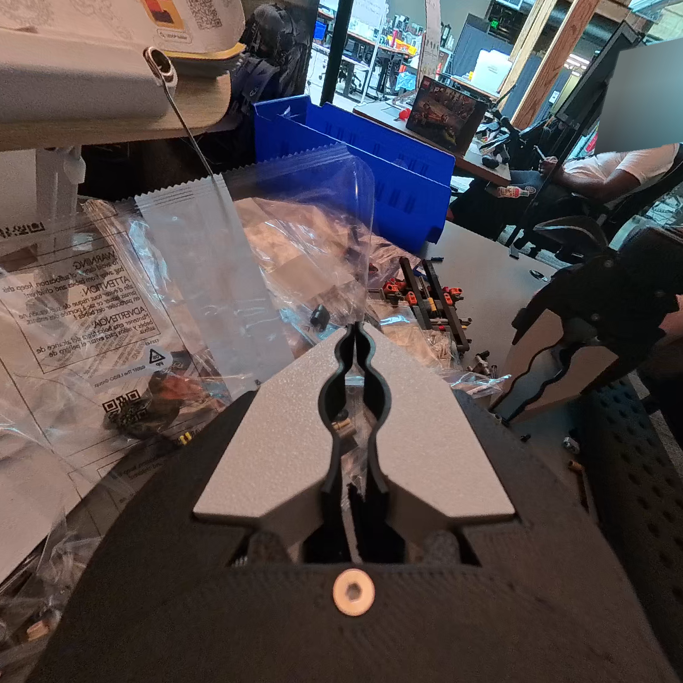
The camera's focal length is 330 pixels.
Input: I'd like to know which is nearer the camera: the set box at (445, 111) or pixel (183, 371).
A) the set box at (445, 111) B) pixel (183, 371)
Output: B
Input: Give me the depth of the seated person at (604, 175).
A) 1.567 meters B) 0.925 meters
Output: A
Input: Camera-wise, pixel (313, 242) or pixel (485, 412), which is closer?
A) pixel (313, 242) B) pixel (485, 412)
Output: B
Input: Please verify whether the lens is less than 0.1 meters from pixel (576, 287).
A) No B) Yes
Output: A
Input: Estimate the real-world distance between the set box at (445, 111) and pixel (574, 607).
A) 1.768 meters B) 3.046 meters C) 5.249 meters
Output: A
Input: Pixel (574, 607) closer than pixel (469, 105)?
A) Yes B) No
Output: A
Input: Give the 3D distance separating pixel (485, 412) and the seated person at (604, 175).
A) 1.081 meters B) 2.077 meters
Output: B
Input: Along the viewing direction, how far away is pixel (197, 23)?
A) 0.167 meters B) 0.726 meters C) 0.445 meters D) 0.273 meters
Output: A
